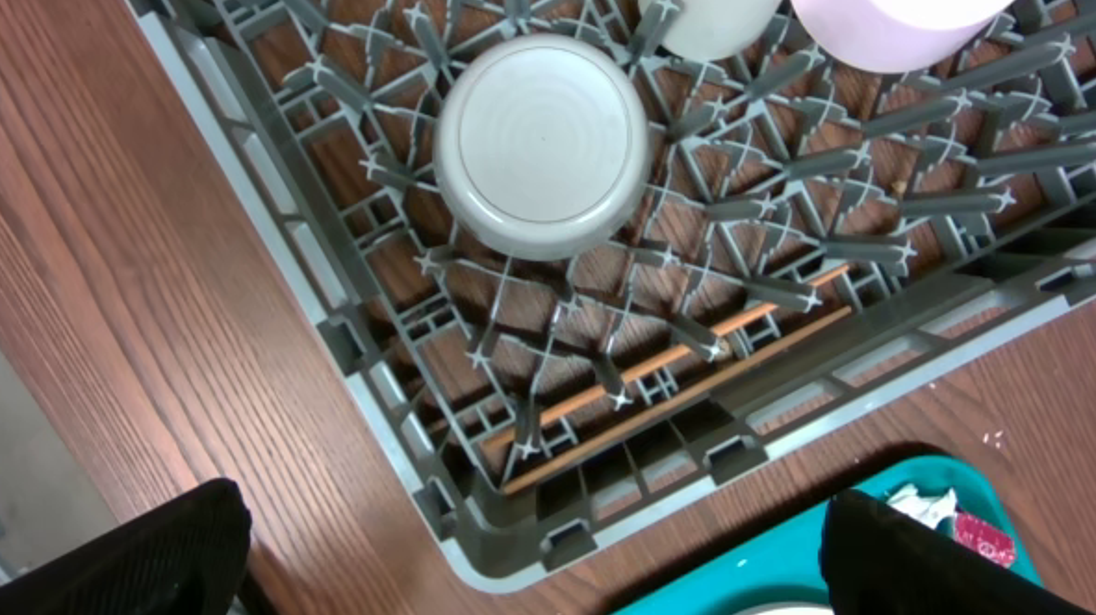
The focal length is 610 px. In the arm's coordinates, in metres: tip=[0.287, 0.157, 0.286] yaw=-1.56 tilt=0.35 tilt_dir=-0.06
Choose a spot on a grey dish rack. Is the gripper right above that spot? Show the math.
Grey dish rack: at (1020, 217)
Going straight down, the gripper lands at: (523, 309)
Error right in the picture ≈ 0.313 m
Error up in the picture ≈ 0.061 m
Picture right, in the arm's axes = (cos(yaw), sin(yaw)) = (cos(-1.56), sin(-1.56)) = (0.011, -1.000)
Picture up, in the arm's axes = (-sin(yaw), cos(yaw)) = (1.000, 0.011)
Move = error right × picture right + error up × picture up = 0.313 × (0.011, -1.000) + 0.061 × (1.000, 0.011) = (0.064, -0.312) m
Goal = tip + move = (0.287, 0.157) + (0.064, -0.312) = (0.351, -0.155) m
Length of the move = √(0.064² + (-0.312)²) = 0.318 m
Lined up (within 0.02 m)? 0.318 ≥ 0.02, so no
